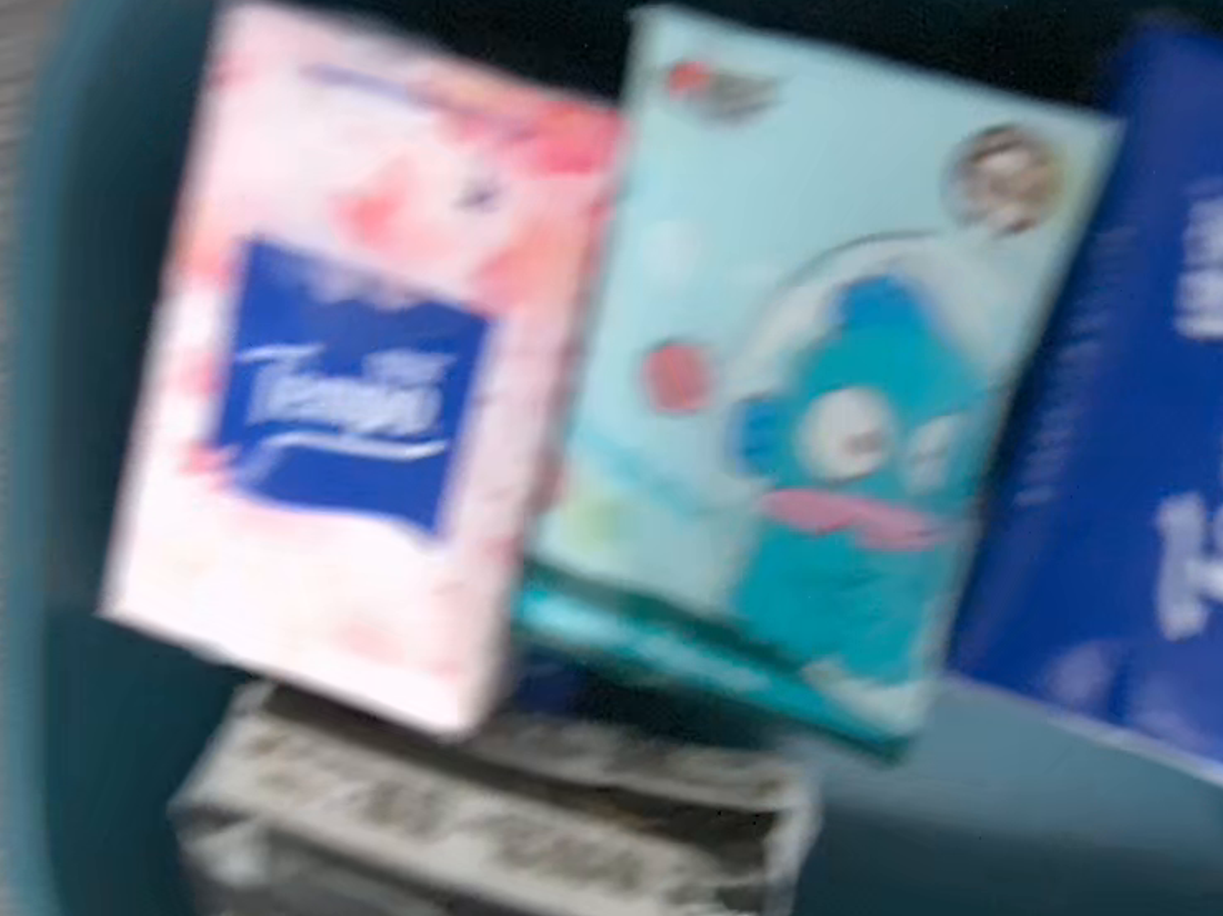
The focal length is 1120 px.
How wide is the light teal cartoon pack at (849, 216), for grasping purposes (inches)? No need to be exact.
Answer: around 2 in
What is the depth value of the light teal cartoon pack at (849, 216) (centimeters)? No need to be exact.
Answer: around 12 cm
